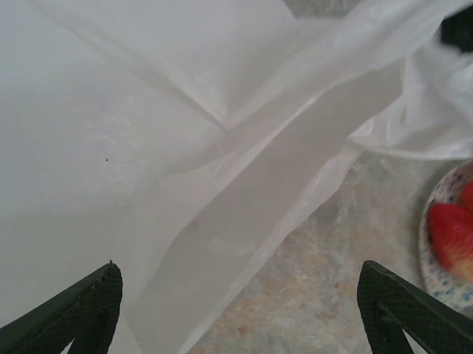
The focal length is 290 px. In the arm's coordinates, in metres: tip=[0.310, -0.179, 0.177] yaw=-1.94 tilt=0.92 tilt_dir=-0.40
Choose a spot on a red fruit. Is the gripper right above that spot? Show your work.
Red fruit: at (452, 234)
Where the gripper would land: (231, 301)
Offset right in the picture ≈ 0.185 m
Offset up in the picture ≈ 0.049 m
Picture right, in the arm's axes = (cos(yaw), sin(yaw)) = (cos(-1.94), sin(-1.94)) = (-0.361, -0.933)
Picture up, in the arm's axes = (-sin(yaw), cos(yaw)) = (0.933, -0.361)
Move = offset right × picture right + offset up × picture up = 0.185 × (-0.361, -0.933) + 0.049 × (0.933, -0.361) = (-0.021, -0.190) m
Target = tip + move = (0.310, -0.179) + (-0.021, -0.190) = (0.289, -0.369) m
Length of the move = √((-0.021)² + (-0.190)²) = 0.191 m
Lined up (within 0.02 m)? 0.191 ≥ 0.02, so no
